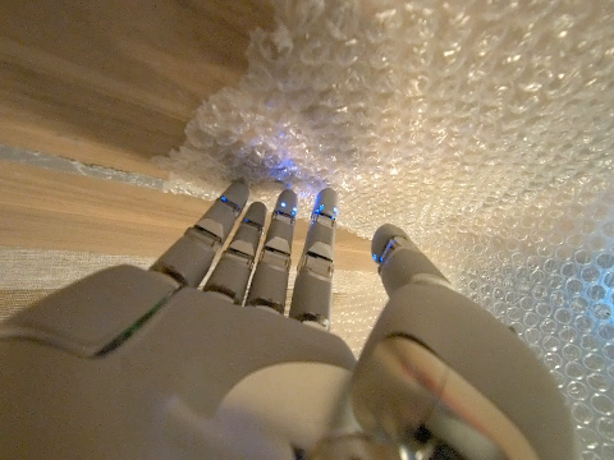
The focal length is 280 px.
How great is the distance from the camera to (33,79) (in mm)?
99

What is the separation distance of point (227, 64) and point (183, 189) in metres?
0.109

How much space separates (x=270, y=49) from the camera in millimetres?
92

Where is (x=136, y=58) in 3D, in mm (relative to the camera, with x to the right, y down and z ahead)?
(-55, -51, 92)

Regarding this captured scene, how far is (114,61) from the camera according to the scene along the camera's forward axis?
0.305 feet

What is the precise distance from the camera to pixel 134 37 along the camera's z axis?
86 mm

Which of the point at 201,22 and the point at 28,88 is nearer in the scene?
the point at 201,22

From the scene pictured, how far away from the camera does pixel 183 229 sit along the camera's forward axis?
27.7cm

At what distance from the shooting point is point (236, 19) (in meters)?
0.082

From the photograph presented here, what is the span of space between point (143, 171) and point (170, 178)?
1.4 cm

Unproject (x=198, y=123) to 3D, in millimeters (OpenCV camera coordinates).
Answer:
(-47, -42, 123)

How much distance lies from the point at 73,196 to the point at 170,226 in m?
0.083

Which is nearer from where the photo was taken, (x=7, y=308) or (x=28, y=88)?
(x=28, y=88)

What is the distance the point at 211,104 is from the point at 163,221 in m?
0.171

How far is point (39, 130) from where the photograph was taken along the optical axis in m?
0.125

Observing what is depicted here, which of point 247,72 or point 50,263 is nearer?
point 247,72

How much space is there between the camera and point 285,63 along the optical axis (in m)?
0.096

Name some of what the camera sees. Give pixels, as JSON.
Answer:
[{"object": "bubble wrap", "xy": [500, 152]}]
